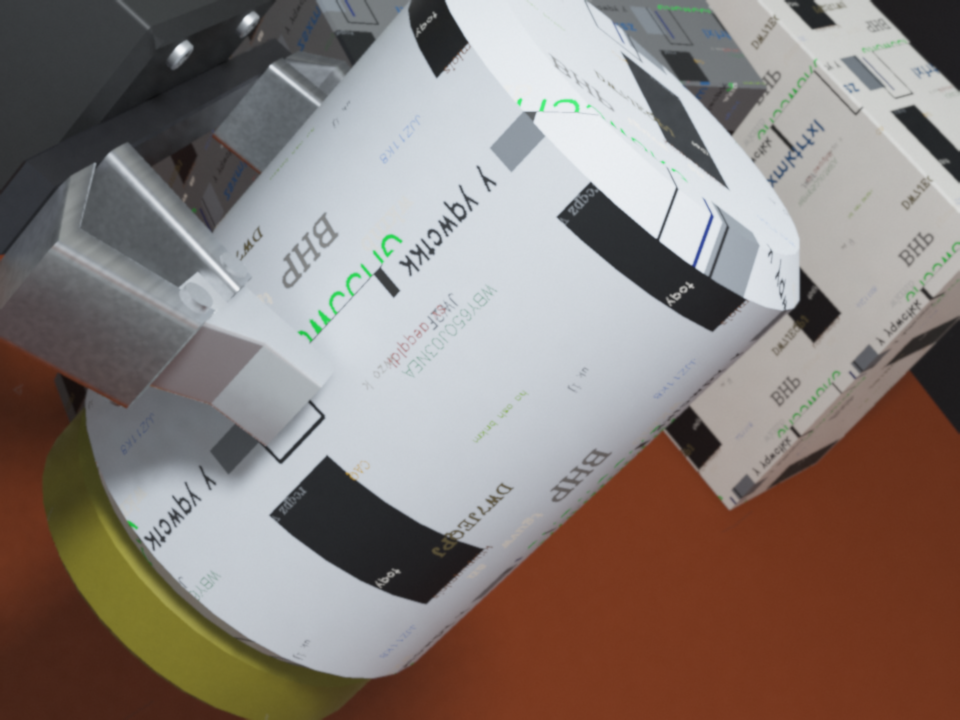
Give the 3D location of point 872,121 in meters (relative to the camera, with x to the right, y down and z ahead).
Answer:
(0.134, -0.081, 0.561)

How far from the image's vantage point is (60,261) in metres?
0.212

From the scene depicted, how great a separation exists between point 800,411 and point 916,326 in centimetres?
5.4

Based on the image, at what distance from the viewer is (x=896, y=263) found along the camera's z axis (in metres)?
0.569

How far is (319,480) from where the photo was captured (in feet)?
0.828

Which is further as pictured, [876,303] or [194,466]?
[876,303]

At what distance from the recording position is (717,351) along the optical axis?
0.251 metres

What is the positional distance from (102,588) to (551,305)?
0.093 m

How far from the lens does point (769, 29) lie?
580 mm

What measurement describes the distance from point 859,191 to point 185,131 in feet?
1.121

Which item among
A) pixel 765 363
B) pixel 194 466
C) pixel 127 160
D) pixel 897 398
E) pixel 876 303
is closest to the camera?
pixel 127 160

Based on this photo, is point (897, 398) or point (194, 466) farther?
point (897, 398)

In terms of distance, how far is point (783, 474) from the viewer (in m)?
0.659

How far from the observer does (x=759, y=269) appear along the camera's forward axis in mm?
246

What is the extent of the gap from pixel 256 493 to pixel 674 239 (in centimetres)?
7.6

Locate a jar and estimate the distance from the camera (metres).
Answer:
(464,341), 0.241 metres

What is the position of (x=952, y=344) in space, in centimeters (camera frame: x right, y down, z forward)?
(26.8, -0.9, 93.6)

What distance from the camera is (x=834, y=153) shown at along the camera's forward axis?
0.574 meters
